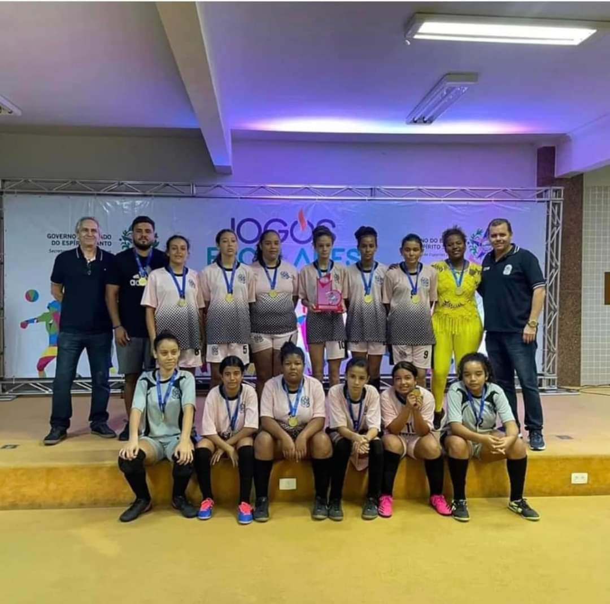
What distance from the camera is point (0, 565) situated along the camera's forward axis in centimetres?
231

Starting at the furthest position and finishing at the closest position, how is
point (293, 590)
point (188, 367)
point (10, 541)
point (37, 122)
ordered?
point (37, 122) > point (188, 367) > point (10, 541) > point (293, 590)

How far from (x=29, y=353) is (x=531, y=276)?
171 inches

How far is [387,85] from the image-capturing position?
380 cm

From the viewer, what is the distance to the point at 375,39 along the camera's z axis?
3.07 meters

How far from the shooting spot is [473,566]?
231cm

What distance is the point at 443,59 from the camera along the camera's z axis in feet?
11.0

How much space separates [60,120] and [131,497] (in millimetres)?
3377

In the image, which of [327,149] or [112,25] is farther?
[327,149]

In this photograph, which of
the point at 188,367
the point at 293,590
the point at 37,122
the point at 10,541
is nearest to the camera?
the point at 293,590

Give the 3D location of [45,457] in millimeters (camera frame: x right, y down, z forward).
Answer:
(-1506, 902, 3068)

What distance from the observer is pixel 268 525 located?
107 inches

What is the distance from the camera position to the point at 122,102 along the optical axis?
418cm

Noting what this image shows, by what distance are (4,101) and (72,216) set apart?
3.71ft

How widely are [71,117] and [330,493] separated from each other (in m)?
3.81

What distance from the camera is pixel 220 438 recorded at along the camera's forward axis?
290cm

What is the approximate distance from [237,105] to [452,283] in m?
2.27

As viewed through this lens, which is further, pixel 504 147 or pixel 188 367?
pixel 504 147

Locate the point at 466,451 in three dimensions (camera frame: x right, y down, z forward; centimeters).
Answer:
(88, 81, 287)

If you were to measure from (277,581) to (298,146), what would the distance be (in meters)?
4.21

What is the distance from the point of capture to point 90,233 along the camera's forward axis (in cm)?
337

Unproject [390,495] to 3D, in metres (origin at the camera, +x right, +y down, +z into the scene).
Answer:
(0.47, 1.06, 2.89)

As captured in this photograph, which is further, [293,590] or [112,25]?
[112,25]
